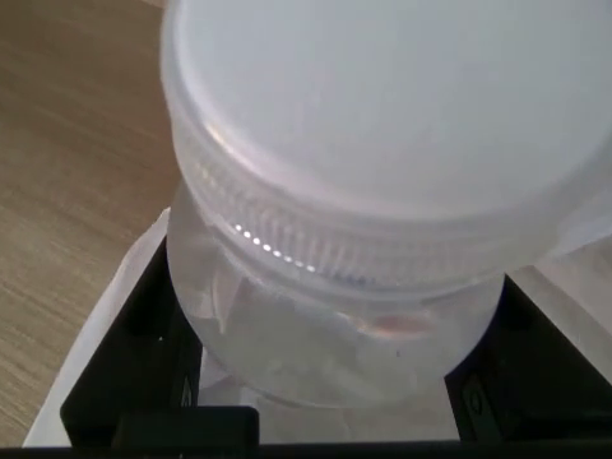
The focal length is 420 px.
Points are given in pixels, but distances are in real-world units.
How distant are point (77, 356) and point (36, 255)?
0.065 meters

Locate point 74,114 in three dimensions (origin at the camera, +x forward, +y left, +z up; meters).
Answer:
(0.263, 0.154, 0.077)

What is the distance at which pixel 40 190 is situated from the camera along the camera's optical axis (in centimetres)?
23.7

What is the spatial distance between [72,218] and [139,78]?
11.3 cm

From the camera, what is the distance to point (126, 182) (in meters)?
0.244

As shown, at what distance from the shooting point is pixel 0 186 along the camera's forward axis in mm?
236

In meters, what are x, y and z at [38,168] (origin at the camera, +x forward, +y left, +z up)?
(0.243, 0.166, 0.038)

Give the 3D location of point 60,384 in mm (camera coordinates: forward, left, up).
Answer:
(192, 120, -76)

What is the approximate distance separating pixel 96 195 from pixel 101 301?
67 mm

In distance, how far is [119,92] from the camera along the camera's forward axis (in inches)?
10.76

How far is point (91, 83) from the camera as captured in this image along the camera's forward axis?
27.5cm

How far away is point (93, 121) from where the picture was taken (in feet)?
0.858

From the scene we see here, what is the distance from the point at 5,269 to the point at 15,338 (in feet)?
0.134

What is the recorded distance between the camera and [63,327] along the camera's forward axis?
20.5 centimetres

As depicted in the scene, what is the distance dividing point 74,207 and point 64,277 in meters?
0.044

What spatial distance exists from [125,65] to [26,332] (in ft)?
0.622

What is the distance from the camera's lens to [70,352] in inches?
7.85

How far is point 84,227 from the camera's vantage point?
0.229m
